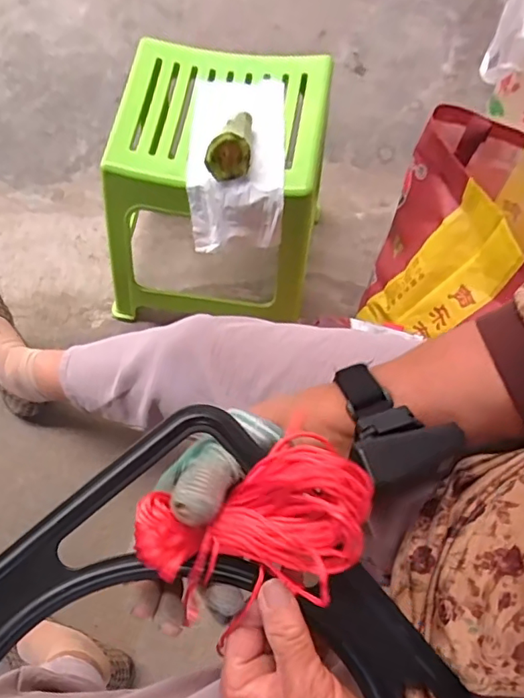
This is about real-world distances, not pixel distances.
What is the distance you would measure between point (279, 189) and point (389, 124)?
1.741ft

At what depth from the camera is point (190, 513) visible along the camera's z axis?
9.67 inches

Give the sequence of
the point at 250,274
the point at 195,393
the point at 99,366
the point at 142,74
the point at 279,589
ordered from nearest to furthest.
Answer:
the point at 279,589
the point at 195,393
the point at 99,366
the point at 142,74
the point at 250,274

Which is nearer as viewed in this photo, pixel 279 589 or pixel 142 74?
pixel 279 589

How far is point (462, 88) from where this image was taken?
1226 millimetres

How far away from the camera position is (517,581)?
0.847ft

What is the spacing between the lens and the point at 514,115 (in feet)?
3.362

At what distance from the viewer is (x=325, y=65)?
33.52 inches

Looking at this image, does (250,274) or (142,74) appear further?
(250,274)

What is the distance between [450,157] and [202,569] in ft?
2.139

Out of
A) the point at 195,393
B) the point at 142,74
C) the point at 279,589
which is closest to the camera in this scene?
the point at 279,589

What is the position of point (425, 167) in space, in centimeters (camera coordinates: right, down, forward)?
(20.7, -21.5, 81.6)

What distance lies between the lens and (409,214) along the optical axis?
2.837 ft

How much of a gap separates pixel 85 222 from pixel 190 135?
384mm

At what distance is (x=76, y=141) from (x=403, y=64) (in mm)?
659

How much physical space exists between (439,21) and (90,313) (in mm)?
891

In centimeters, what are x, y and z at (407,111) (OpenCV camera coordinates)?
(25.5, -40.3, 117.2)

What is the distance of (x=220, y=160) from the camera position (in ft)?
2.340

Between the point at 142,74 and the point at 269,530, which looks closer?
the point at 269,530

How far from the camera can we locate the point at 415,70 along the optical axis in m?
1.238

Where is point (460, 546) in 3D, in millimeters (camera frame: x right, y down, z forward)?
(115, 119, 295)

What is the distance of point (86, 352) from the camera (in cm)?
66.7

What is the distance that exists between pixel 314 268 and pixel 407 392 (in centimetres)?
67.5
